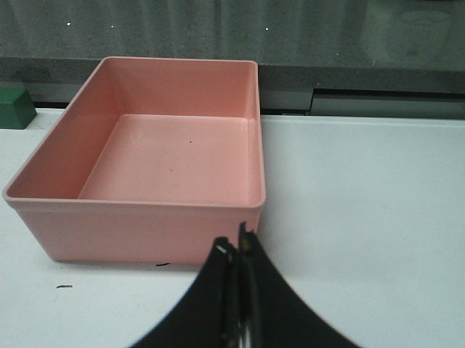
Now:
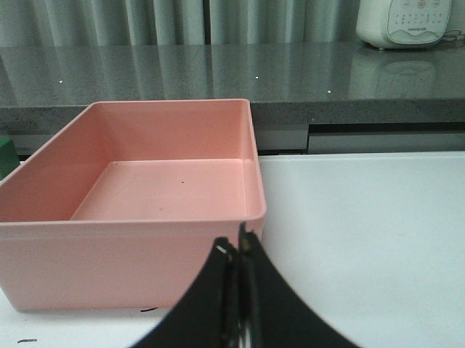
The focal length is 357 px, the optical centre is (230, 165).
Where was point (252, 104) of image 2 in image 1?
[260, 66]
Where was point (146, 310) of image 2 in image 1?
[161, 265]
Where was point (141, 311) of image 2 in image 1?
[156, 265]
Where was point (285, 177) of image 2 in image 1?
[286, 140]
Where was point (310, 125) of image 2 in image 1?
[315, 89]
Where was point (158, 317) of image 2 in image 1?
[170, 272]
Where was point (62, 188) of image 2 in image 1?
[81, 149]
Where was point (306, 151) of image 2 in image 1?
[309, 112]
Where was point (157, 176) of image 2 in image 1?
[166, 133]
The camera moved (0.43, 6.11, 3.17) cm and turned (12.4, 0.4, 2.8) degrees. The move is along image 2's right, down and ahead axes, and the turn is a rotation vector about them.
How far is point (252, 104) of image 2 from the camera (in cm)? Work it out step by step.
Match in image 1: (260, 66)
Lens distortion: small
Corrected for the turn = (260, 66) rotated by (-12.4, -0.4, -2.8) degrees = (254, 144)
Parallax in y = 144 − 104 = 40 px
Pixels from centre = 144 − 165 = -21 px
Depth = (focal length × move down − pixels from centre × move ahead) / parallax = (357 × 6.11 − (-21) × 3.17) / 40 = (2181.27 − (-66.57)) / 40 = 2247.84 / 40 = 56.2 cm
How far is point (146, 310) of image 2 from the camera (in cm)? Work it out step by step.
Match in image 1: (161, 265)
Lens distortion: small
Corrected for the turn = (161, 265) rotated by (-12.4, -0.4, -2.8) degrees = (159, 359)
Parallax in y = 359 − 310 = 49 px
Pixels from centre = 359 − 165 = 194 px
Depth = (focal length × move down − pixels from centre × move ahead) / parallax = (357 × 6.11 − 194 × 3.17) / 49 = (2181.27 − 614.98) / 49 = 1566.29 / 49 = 32.0 cm
